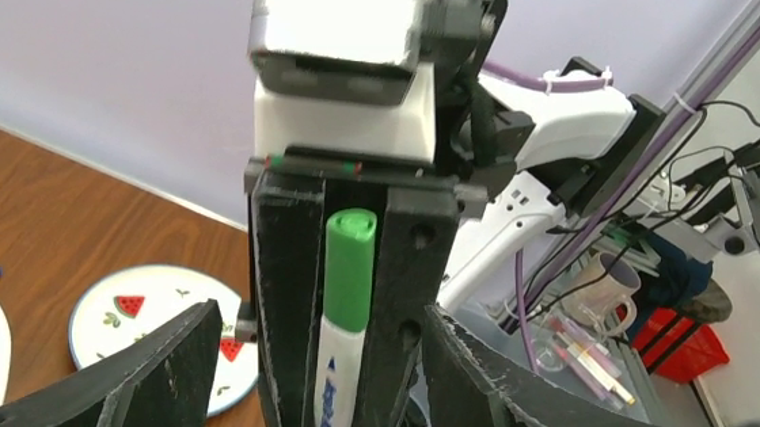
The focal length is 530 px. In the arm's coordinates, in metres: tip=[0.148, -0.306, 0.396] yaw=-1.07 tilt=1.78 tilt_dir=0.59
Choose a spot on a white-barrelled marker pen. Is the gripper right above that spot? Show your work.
White-barrelled marker pen: at (329, 420)
Going straight down, the gripper lands at: (318, 315)
Error right in the image ≈ 0.014 m
Error up in the image ≈ -0.011 m
Image right, in the arm's axes = (cos(yaw), sin(yaw)) = (cos(-1.07), sin(-1.07)) = (0.480, -0.877)
Image up, in the arm's axes = (-sin(yaw), cos(yaw)) = (0.877, 0.480)
Move = error right × image right + error up × image up = 0.014 × (0.480, -0.877) + (-0.011) × (0.877, 0.480) = (-0.003, -0.018) m
Goal = tip + move = (0.148, -0.306) + (-0.003, -0.018) = (0.145, -0.324) m
Distance to move = √((-0.003)² + (-0.018)²) = 0.018 m
Lined up (within 0.02 m)? 0.018 < 0.02, so yes
